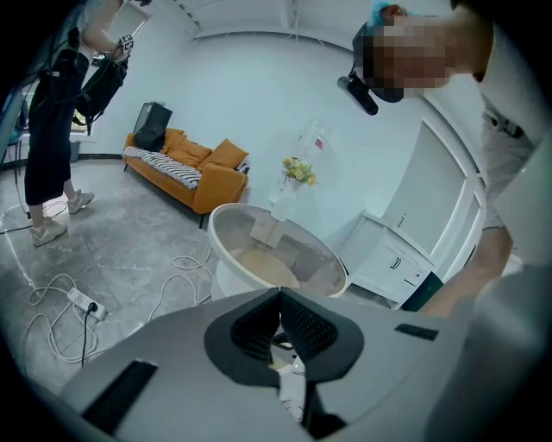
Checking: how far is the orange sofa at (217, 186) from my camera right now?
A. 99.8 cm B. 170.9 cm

A.

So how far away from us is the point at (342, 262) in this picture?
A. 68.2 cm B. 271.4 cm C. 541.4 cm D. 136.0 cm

D.

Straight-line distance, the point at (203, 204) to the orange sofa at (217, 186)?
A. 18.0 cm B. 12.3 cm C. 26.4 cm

A.

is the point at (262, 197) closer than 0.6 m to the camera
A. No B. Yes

A.

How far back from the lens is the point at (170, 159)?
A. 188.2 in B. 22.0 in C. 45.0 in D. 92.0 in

C.

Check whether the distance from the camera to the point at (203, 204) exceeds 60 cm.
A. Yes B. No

A.

